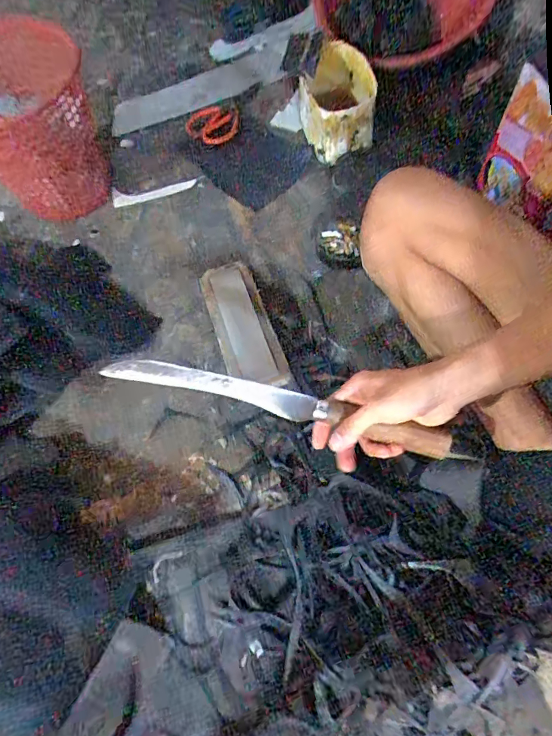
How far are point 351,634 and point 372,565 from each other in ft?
0.259

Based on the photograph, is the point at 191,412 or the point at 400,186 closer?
the point at 400,186

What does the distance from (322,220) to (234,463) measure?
456 millimetres

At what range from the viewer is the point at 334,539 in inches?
22.04

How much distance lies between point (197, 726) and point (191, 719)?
0.010 metres

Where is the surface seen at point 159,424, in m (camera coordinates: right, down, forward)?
(-0.178, 0.086, 0.683)

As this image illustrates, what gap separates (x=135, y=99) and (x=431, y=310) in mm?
717

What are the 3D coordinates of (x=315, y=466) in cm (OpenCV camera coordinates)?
(5.4, 13.5, 61.1)

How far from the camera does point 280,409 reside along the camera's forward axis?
45.6cm

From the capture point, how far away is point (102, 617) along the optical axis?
555mm

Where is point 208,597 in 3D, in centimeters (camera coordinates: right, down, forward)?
(-8.6, 29.5, 57.5)

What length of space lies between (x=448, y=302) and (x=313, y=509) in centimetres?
31.0

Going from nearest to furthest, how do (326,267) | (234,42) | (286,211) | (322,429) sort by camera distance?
(322,429)
(326,267)
(286,211)
(234,42)

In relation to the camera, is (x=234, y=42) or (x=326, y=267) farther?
(x=234, y=42)

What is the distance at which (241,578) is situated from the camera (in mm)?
581

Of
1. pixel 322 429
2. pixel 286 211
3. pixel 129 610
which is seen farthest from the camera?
pixel 286 211

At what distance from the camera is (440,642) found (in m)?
0.488

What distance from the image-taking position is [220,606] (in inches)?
22.35

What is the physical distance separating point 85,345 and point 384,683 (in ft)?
1.986

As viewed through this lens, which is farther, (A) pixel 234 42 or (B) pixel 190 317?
(A) pixel 234 42

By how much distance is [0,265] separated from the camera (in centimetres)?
72.9

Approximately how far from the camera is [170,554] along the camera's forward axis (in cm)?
60.5

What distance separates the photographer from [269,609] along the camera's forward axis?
0.555 m
